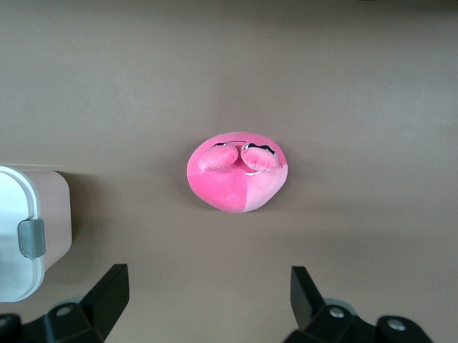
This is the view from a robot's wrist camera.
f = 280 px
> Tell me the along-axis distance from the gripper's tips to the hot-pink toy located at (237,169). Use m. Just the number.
0.268
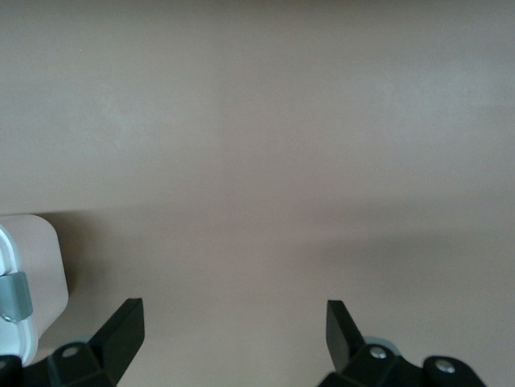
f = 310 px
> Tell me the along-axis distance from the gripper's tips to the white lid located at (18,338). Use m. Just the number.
0.248
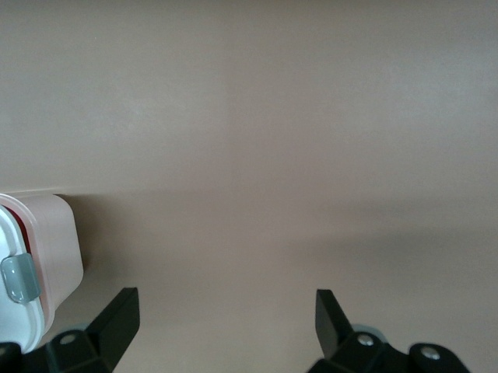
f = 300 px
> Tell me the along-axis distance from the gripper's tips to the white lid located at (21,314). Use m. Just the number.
0.262
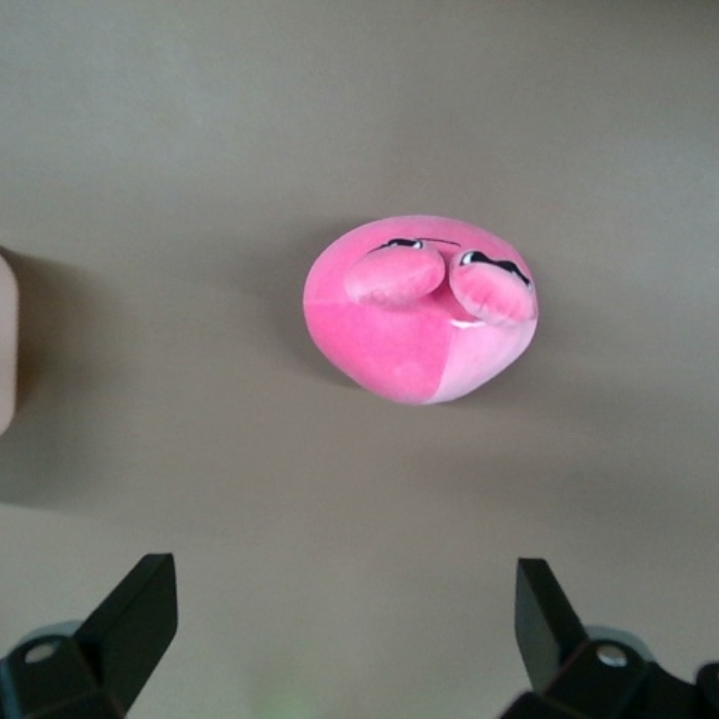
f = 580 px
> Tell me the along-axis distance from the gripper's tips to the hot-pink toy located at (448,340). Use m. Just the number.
0.226
